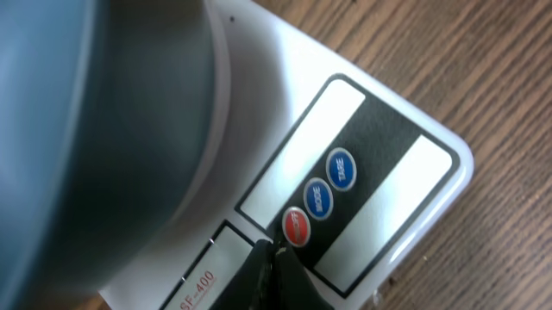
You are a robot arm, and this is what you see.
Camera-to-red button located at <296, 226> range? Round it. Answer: ~11 cm
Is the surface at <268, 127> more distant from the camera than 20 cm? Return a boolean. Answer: false
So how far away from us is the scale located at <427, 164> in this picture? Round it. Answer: ~10 cm
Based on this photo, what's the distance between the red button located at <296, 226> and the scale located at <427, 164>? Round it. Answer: ~5 cm
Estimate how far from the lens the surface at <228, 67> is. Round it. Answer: ~12 cm
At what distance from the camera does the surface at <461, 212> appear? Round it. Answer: ~11 cm
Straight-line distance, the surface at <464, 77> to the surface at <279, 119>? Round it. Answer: ~8 cm
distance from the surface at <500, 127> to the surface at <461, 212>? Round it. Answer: ~4 cm
